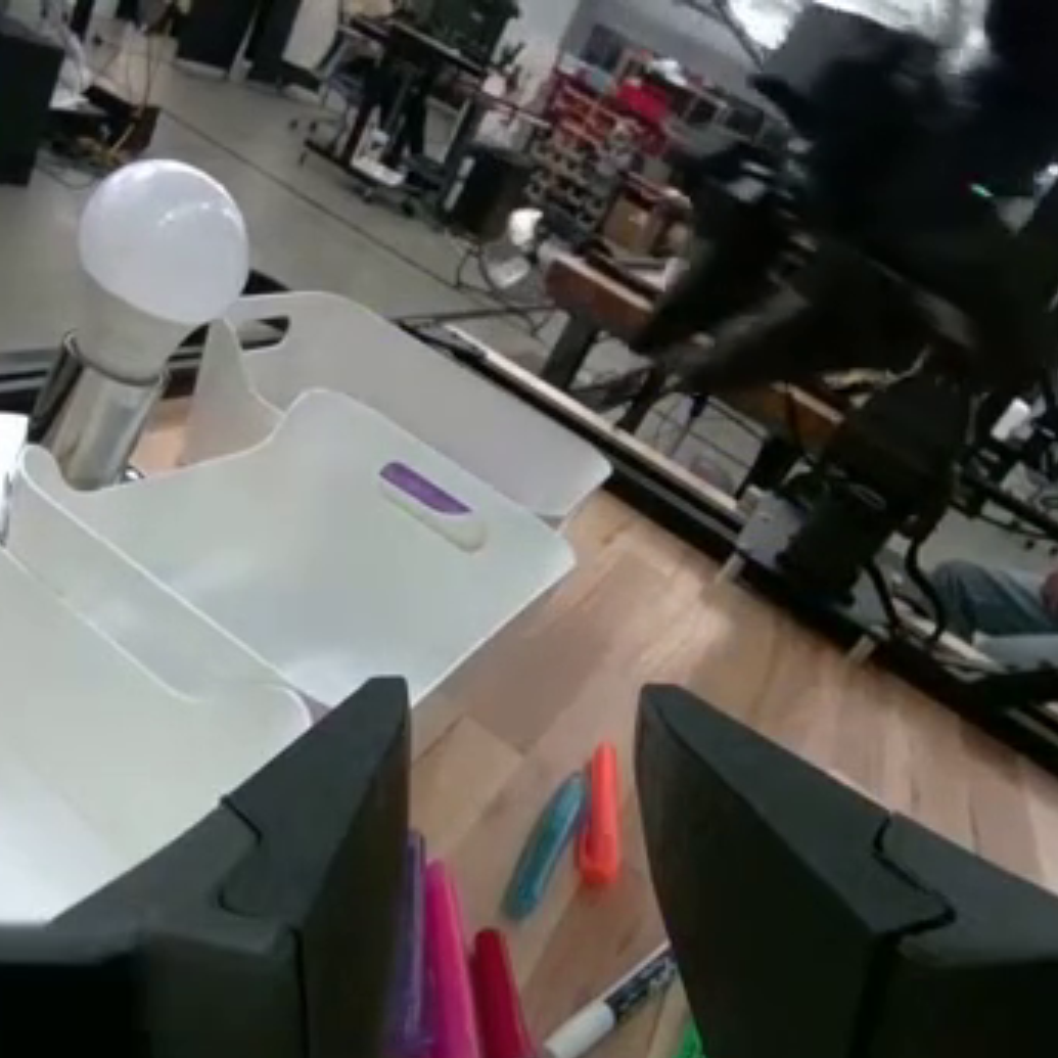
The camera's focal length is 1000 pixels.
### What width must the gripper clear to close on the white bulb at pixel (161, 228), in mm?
54 mm.

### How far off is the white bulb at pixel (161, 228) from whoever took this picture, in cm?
32.8 cm.

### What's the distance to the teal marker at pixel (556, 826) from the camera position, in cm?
38.1 cm.

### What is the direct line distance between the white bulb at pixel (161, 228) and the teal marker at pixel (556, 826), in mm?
257 mm.

